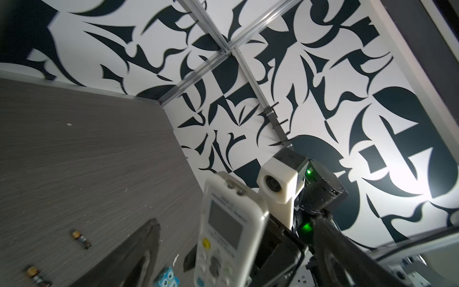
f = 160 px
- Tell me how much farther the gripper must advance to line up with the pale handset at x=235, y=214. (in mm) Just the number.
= 10
